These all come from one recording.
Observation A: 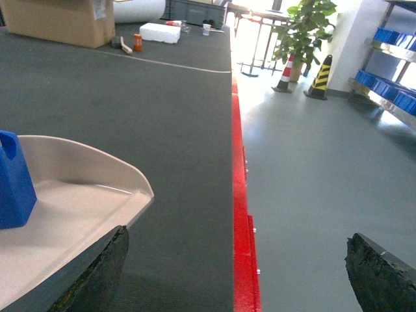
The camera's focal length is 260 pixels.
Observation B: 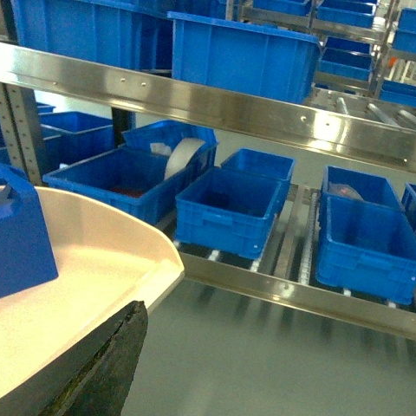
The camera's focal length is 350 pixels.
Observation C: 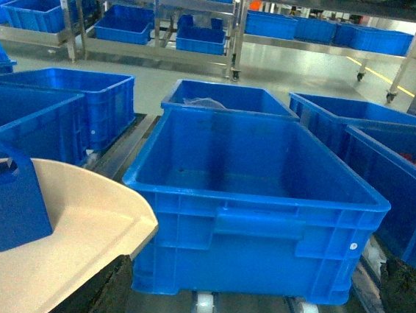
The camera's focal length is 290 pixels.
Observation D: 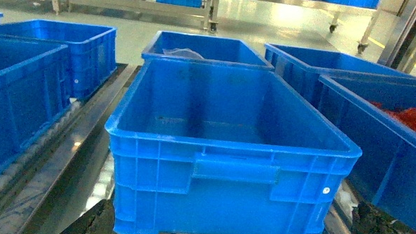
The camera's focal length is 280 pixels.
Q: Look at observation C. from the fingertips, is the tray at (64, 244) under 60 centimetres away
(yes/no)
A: yes
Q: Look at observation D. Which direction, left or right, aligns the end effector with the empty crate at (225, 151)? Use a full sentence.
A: To center on the empty crate at (225, 151), the arm must translate right.
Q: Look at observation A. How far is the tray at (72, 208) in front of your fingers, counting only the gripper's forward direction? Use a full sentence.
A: Measured along the approach axis, the fingertips are short of the tray at (72, 208) by 14.2 centimetres.
